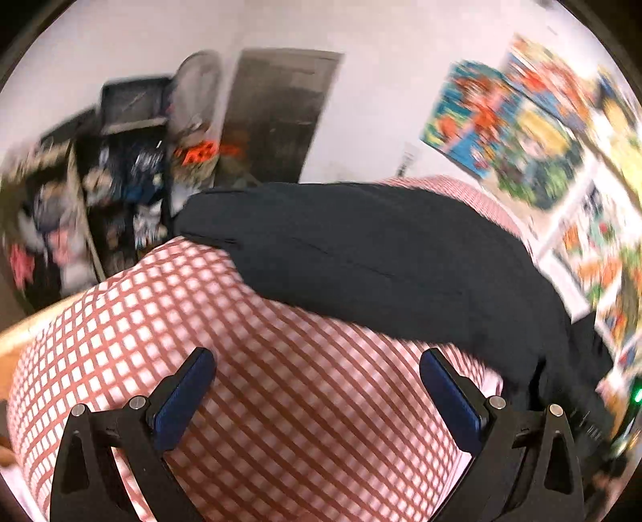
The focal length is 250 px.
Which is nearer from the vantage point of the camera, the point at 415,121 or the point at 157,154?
the point at 415,121

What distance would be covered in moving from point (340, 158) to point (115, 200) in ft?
3.70

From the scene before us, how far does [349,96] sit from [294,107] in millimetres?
326

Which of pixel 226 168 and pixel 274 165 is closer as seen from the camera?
pixel 274 165

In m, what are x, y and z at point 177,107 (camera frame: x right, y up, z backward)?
(-0.899, 1.109, -1.119)

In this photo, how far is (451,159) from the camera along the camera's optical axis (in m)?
0.63

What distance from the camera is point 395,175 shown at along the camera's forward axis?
0.79 m

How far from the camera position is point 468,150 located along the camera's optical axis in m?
0.58

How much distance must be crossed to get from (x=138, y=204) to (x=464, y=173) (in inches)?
57.13

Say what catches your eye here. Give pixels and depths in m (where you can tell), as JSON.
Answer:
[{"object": "fan", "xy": [192, 100], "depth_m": 1.169}, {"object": "red-and-white checked bedding", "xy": [260, 401]}, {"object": "cluttered dark shelf", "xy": [100, 181]}, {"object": "grey door", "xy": [277, 116], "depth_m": 1.074}]

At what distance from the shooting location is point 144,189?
3.331 feet

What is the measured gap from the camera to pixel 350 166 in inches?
35.95

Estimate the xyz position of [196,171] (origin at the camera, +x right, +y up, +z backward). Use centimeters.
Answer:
(-73.5, 65.7, -128.1)

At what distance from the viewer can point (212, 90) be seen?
122.6cm

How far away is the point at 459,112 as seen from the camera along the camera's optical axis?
54.5 centimetres

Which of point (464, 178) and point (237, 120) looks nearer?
point (464, 178)

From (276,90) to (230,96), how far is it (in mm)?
544

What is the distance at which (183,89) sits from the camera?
1.05 metres
